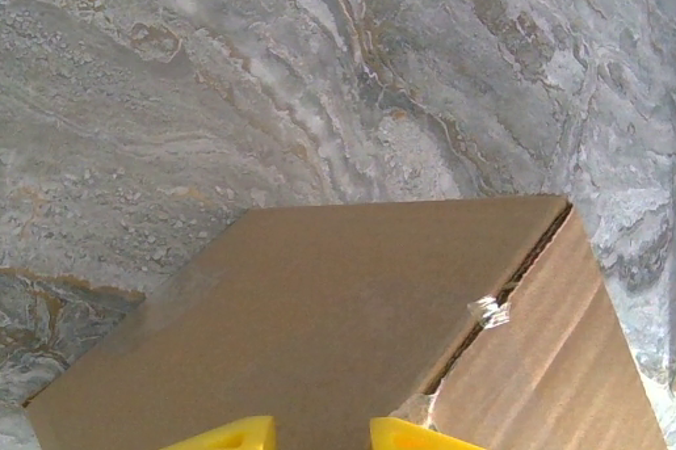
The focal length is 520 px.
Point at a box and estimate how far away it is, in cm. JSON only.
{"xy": [327, 319], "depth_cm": 13.2}
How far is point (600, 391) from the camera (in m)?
0.131
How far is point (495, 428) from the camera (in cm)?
10.8
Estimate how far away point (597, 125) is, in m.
0.436
